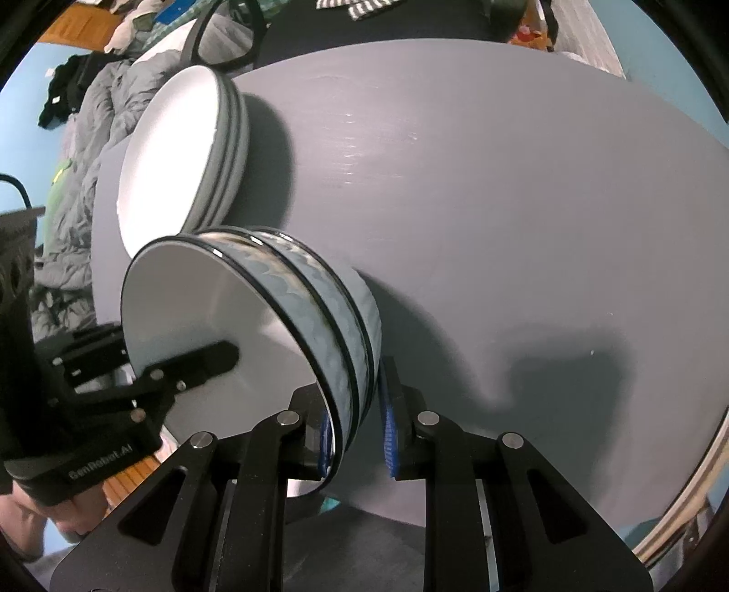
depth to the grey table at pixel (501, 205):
5.2 inches.
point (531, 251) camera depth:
5.1 inches.
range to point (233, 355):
5.6 inches.
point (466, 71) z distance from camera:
4.8 inches.
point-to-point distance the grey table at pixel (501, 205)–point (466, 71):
3.6 inches.
